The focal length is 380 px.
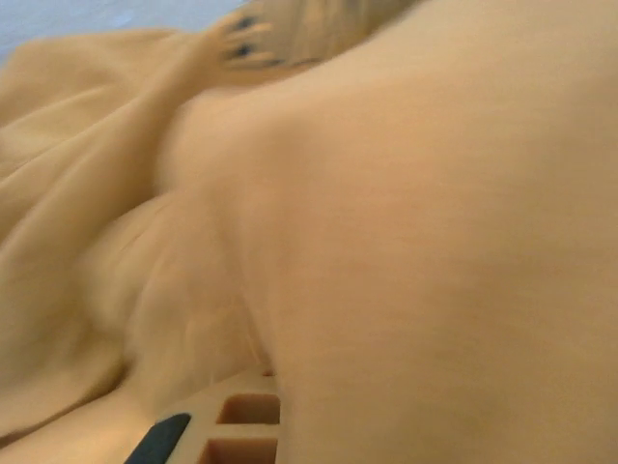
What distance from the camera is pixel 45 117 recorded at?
196 millimetres

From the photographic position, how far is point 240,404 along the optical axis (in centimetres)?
7.2

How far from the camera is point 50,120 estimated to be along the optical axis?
0.641 ft

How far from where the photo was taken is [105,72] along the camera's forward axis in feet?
0.705

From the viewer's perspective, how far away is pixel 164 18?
0.995 ft

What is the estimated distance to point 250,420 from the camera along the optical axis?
0.073 m

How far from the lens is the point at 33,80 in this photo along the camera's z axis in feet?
0.682
